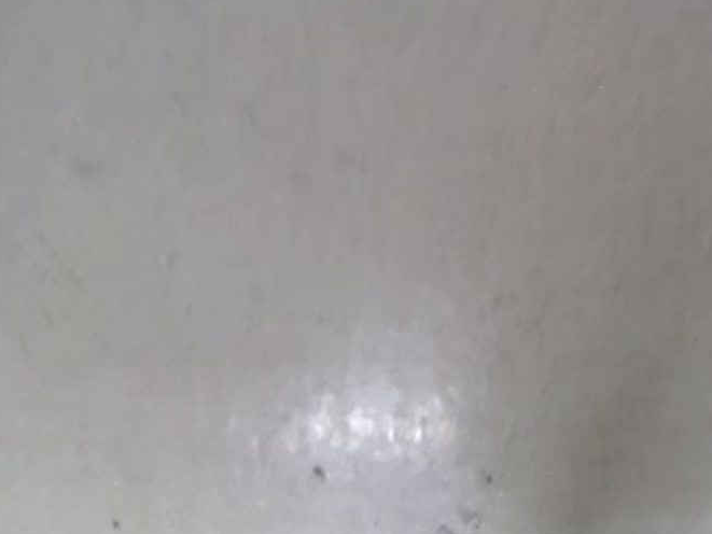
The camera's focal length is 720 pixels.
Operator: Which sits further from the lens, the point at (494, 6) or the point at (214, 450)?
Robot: point at (214, 450)
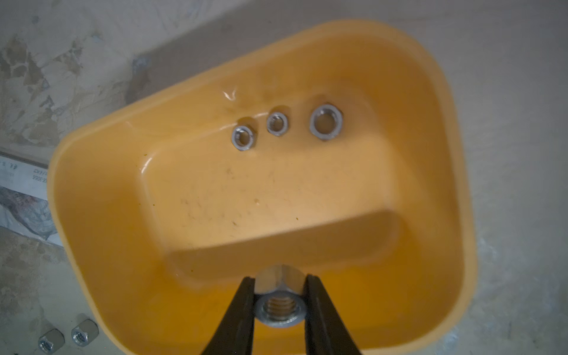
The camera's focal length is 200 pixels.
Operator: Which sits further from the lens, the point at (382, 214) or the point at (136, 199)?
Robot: point at (136, 199)
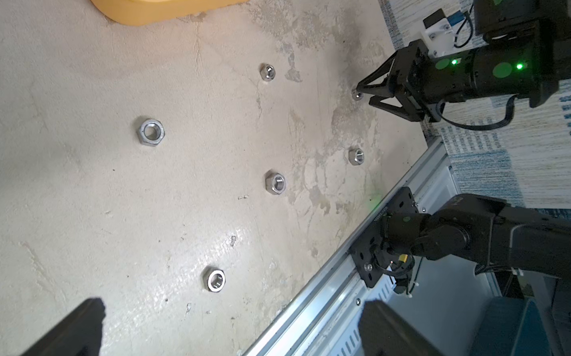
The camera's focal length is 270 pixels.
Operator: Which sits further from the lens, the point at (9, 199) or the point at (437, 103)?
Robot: point at (437, 103)
